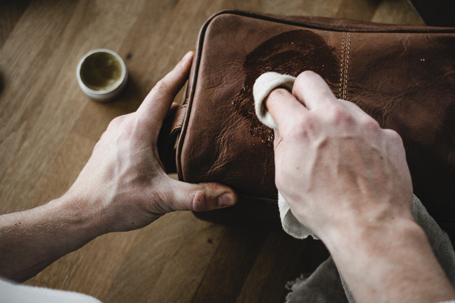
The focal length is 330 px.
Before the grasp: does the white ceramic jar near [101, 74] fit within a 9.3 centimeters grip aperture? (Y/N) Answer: Y
